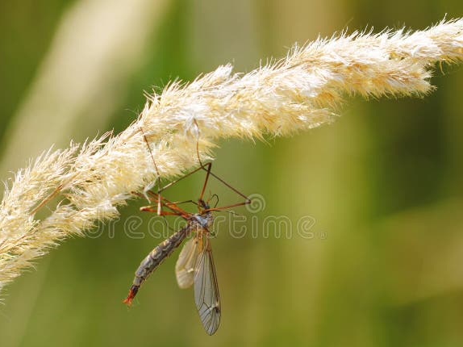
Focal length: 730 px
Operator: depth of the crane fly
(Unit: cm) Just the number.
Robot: 10.2
